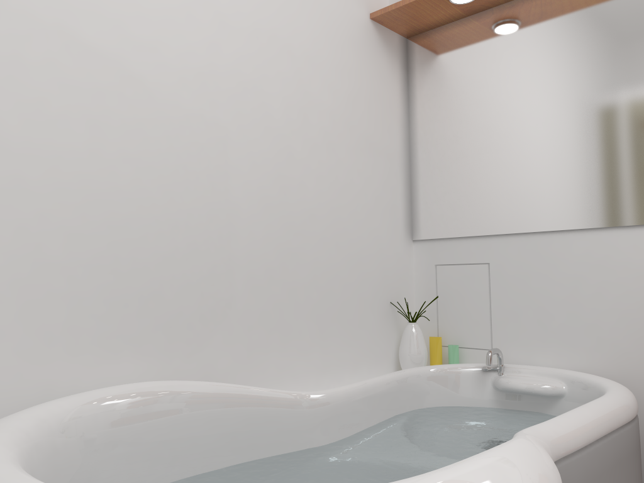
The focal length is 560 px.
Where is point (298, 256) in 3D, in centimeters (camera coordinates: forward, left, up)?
(187, 8, -5)

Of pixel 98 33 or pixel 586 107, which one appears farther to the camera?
pixel 586 107

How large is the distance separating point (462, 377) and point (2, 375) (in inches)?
56.6

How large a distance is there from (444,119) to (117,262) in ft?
4.81

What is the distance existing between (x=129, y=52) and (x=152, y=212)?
1.38ft

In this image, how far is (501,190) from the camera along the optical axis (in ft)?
6.95

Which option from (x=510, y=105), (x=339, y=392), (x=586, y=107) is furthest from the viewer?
(x=510, y=105)

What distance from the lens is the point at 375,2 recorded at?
2.28 m

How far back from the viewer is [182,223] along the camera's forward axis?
154cm

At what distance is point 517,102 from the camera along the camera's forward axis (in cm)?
209

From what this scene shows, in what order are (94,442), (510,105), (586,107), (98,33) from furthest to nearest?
1. (510,105)
2. (586,107)
3. (98,33)
4. (94,442)

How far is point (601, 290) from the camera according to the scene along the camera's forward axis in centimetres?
188

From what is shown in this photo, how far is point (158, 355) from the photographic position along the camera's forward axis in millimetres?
1467

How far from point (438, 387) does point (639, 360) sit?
0.65 metres

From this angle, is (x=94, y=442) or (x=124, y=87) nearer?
(x=94, y=442)

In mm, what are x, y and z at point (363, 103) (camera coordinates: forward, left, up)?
(2184, -164, 541)

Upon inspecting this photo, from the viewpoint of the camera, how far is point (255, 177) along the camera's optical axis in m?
1.75

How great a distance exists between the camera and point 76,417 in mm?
1109

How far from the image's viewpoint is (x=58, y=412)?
107cm

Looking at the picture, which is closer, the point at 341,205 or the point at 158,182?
the point at 158,182

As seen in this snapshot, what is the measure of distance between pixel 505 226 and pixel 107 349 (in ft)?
4.78

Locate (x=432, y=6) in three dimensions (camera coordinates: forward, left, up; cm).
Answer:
(215, -43, 91)

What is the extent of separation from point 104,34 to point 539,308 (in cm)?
165
